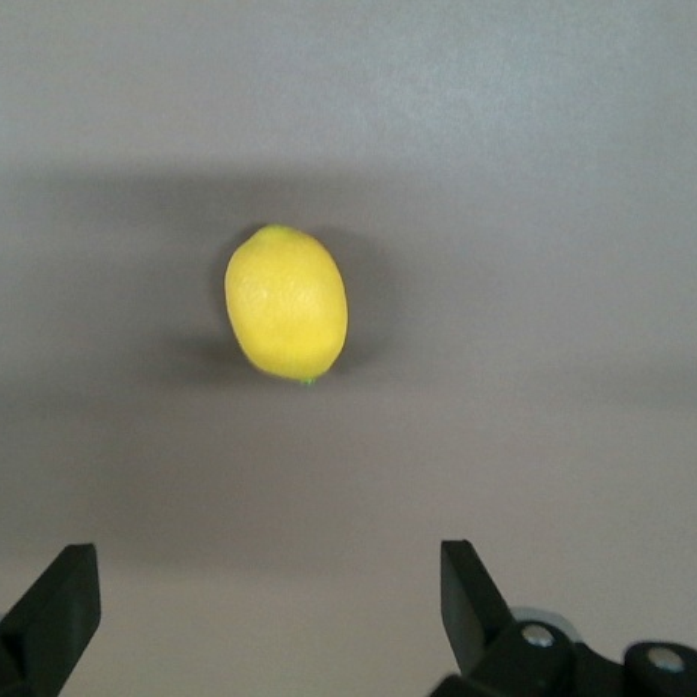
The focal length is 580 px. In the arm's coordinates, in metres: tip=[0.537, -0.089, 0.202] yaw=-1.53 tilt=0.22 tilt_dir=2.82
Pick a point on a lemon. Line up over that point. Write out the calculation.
Lemon: pixel (283, 282)
Going straight down, the gripper lands at: (309, 357)
Error right in the picture ≈ -0.013 m
Error up in the picture ≈ 0.041 m
Picture right, in the arm's axes = (cos(yaw), sin(yaw)) = (cos(-1.53), sin(-1.53)) = (0.041, -0.999)
Picture up, in the arm's axes = (-sin(yaw), cos(yaw)) = (0.999, 0.041)
Move = error right · picture right + error up · picture up = -0.013 · (0.041, -0.999) + 0.041 · (0.999, 0.041) = (0.040, 0.015) m
Target = tip + move = (0.537, -0.089) + (0.040, 0.015) = (0.577, -0.074) m
Length of the move = √(0.040² + 0.015²) = 0.043 m
Lined up before the move (within 0.02 m)? 0.043 ≥ 0.02, so no
